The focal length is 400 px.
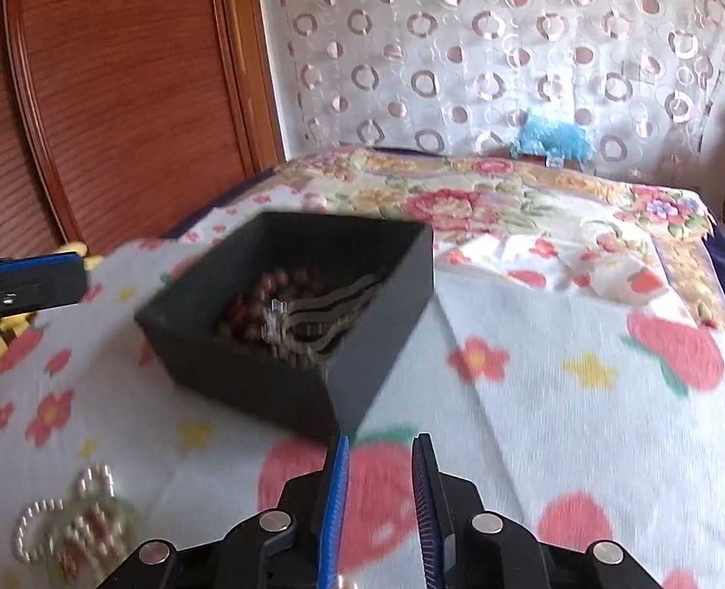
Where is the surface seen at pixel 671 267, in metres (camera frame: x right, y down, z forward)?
(0.724, -0.093, 0.727)

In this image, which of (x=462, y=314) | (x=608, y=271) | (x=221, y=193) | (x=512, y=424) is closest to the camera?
(x=512, y=424)

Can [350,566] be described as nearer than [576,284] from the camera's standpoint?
Yes

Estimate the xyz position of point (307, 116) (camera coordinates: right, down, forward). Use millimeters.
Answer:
(-325, -1047, 2135)

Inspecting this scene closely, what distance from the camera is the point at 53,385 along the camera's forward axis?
0.798 ft

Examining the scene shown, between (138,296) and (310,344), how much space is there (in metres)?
0.212

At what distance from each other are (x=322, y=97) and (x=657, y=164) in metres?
1.781

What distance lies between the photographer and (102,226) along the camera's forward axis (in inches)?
33.10

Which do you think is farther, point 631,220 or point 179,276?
point 631,220

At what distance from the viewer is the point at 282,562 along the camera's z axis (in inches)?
2.53

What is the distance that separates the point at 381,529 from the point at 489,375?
0.100 meters

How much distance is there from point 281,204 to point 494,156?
4.249ft

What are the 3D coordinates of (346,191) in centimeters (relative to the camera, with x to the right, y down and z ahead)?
(-5.0, -31.2, 117.0)

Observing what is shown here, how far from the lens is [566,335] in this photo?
0.712 feet

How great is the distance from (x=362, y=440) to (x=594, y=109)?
1985 mm

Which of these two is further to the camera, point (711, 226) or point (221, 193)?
point (221, 193)

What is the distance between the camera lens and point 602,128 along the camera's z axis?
5.045ft

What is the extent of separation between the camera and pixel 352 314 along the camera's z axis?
236 millimetres

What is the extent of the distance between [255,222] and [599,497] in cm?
26.4

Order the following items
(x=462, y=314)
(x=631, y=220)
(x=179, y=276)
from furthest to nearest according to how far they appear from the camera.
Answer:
(x=631, y=220)
(x=462, y=314)
(x=179, y=276)

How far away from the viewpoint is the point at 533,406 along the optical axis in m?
0.180

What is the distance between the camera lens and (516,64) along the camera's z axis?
5.137 feet

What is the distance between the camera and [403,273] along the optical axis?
19.7cm
